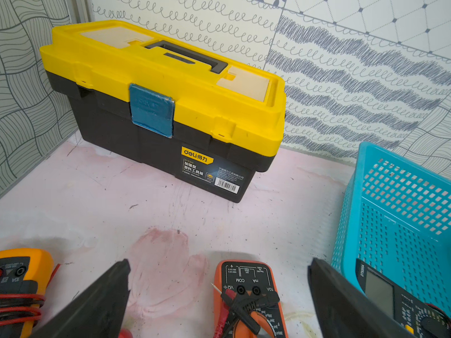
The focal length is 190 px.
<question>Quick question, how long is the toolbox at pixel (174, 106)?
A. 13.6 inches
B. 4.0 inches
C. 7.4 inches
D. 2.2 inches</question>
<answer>A.</answer>
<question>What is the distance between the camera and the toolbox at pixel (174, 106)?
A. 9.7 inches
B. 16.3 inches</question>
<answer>A.</answer>
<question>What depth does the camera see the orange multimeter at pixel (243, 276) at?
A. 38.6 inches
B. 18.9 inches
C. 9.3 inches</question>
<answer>C.</answer>
